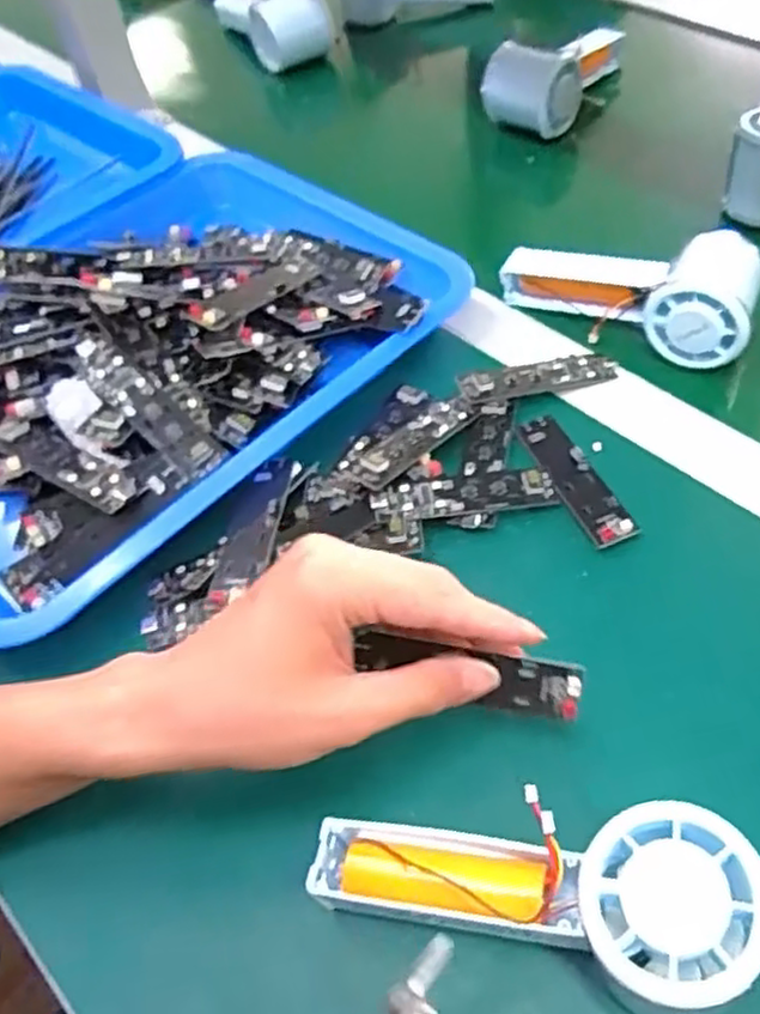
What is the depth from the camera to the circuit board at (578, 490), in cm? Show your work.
Edge pixels: (529, 420), (623, 543)
Actual span across the view ≈ 8.0 cm
Span in the image = √((623 − 529)² + (543 − 420)²) = 155 px
Focal length ≈ 820 px
Distance = focal length × actual span ÷ span in the image = 820 × 8.0 ÷ 155 = 42.3 cm
